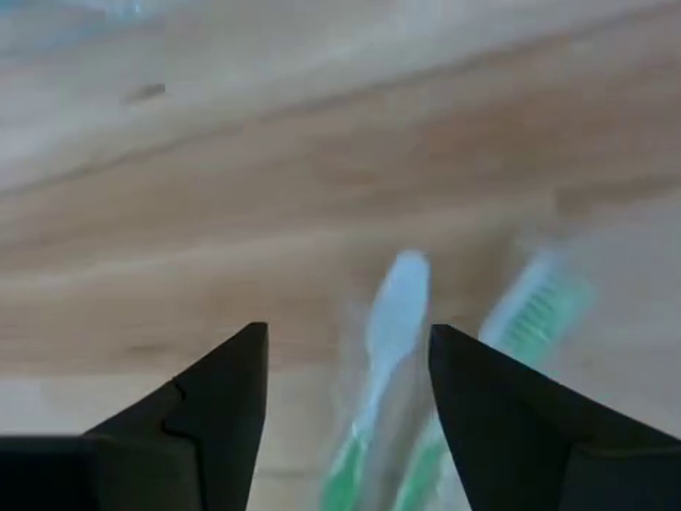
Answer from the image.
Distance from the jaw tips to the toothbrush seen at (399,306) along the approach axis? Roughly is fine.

1 in.

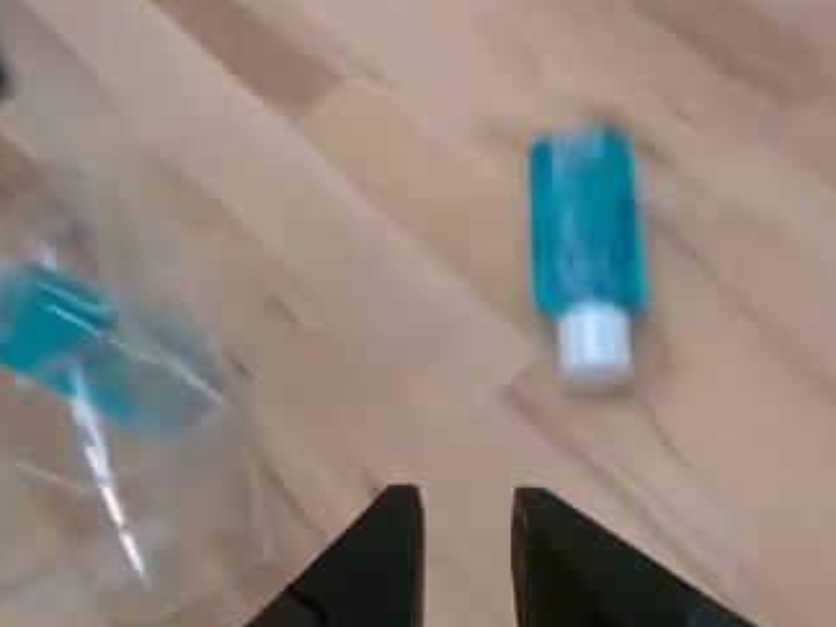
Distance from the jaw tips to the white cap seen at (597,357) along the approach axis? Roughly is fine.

6 in.

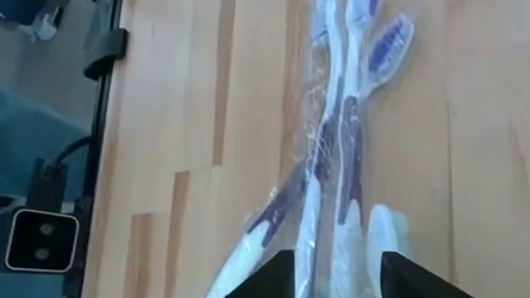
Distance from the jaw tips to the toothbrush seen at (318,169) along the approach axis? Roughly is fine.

3 in.

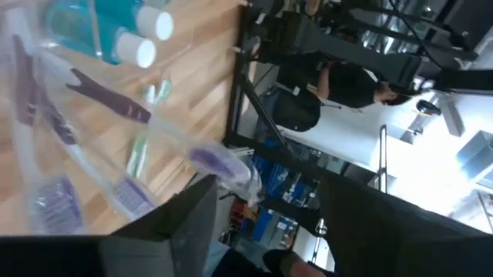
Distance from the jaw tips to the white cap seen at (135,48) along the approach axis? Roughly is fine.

4 in.

